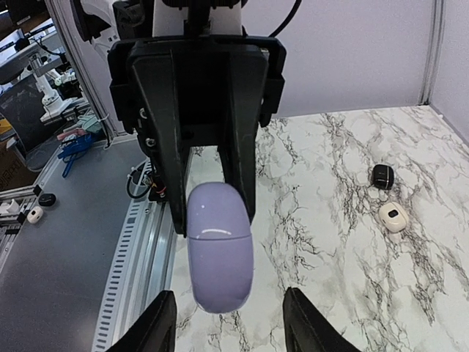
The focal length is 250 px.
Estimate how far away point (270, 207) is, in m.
0.444
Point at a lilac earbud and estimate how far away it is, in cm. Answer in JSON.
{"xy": [218, 226], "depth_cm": 7.4}
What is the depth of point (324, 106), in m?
0.687
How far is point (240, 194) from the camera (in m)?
0.097
